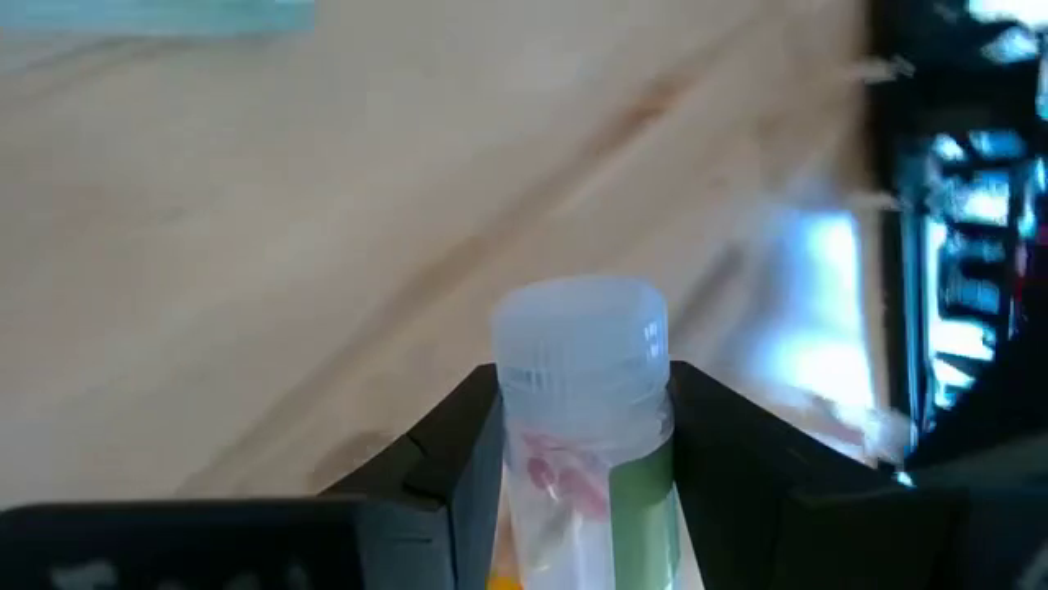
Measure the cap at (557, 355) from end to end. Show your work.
Actual span: about 2.8 cm
Opposite edges: (496, 364), (667, 340)
Span in pixels = sqrt((667 - 496)^2 + (364 - 340)^2) = 173 px
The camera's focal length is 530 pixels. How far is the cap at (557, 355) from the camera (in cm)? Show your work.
Depth = focal length * actual span / span in pixels = 530 * 2.8 / 173 = 8.6 cm
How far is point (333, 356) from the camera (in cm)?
14.3
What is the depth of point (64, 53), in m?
0.100
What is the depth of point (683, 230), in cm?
25.2
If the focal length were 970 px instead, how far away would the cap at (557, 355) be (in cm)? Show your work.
Depth = focal length * actual span / span in pixels = 970 * 2.8 / 173 = 15.7 cm
